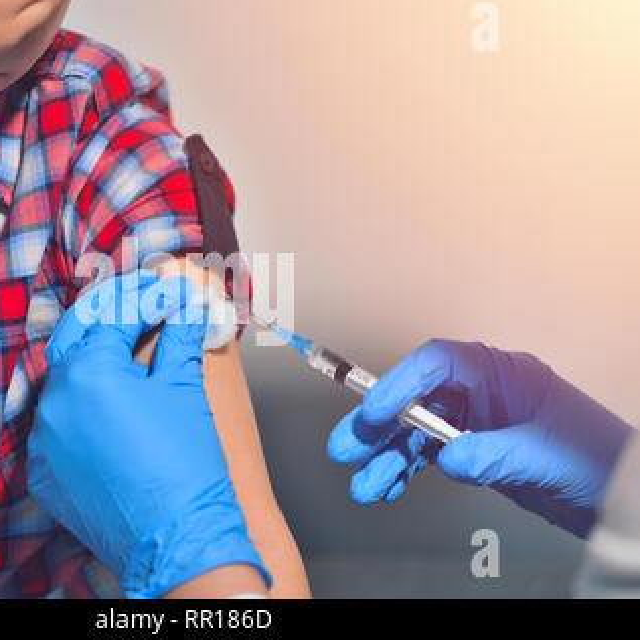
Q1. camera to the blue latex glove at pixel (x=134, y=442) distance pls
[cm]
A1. around 72.3 centimetres

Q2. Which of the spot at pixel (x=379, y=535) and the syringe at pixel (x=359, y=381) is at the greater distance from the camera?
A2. the spot at pixel (x=379, y=535)

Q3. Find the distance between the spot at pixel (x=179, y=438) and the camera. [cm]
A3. around 72.7 centimetres

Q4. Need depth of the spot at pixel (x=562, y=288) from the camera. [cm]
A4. around 87.9 centimetres

